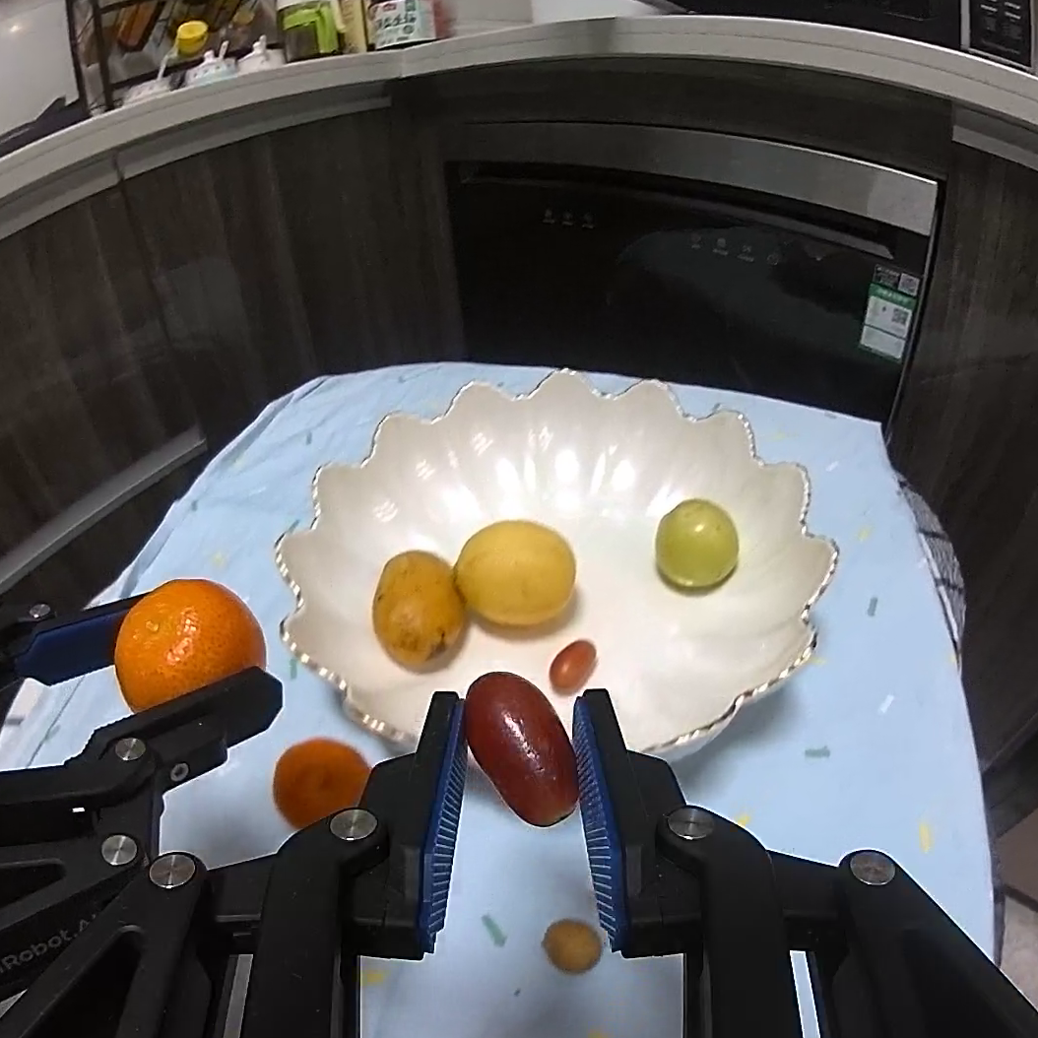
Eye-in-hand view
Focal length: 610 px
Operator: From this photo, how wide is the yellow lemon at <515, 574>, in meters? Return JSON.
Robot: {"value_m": 0.06}
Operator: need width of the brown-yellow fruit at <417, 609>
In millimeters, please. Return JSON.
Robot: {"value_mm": 47}
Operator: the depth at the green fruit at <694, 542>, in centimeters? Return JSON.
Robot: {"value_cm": 32}
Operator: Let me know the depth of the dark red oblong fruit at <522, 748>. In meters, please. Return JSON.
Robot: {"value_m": 0.11}
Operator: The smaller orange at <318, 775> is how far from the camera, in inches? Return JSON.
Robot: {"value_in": 9}
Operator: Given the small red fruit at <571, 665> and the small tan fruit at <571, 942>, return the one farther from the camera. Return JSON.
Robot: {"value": "small red fruit"}
